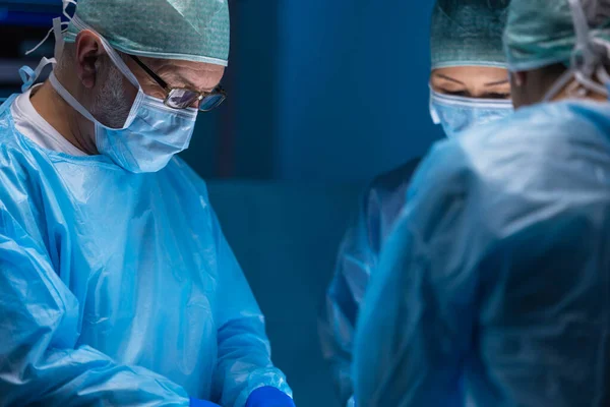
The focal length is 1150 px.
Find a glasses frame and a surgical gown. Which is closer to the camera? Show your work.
Glasses frame: pixel (171, 90), depth: about 134.5 cm
Surgical gown: pixel (358, 271), depth: about 161.6 cm
Comparison: 134.5 < 161.6
Closer to the camera: glasses frame
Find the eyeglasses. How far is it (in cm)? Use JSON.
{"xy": [185, 94], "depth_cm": 135.7}
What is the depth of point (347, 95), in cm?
186.5
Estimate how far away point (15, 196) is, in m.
1.268
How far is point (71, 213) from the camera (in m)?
1.326
